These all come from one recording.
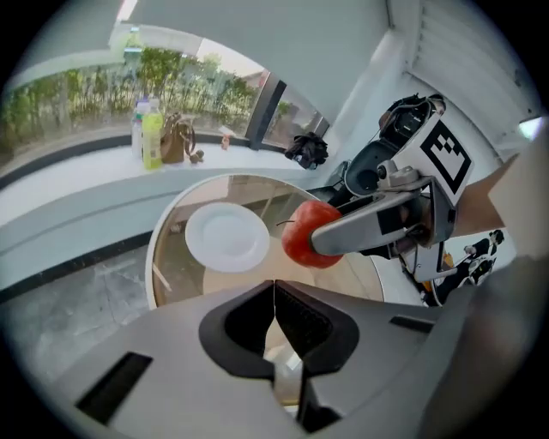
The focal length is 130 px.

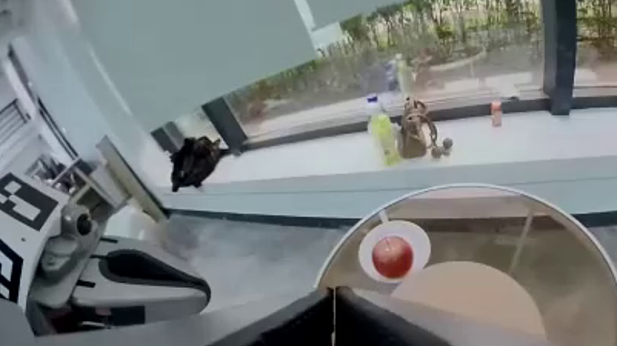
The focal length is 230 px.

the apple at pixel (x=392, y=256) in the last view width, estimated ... 77 mm
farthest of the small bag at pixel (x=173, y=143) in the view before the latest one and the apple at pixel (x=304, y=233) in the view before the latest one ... the small bag
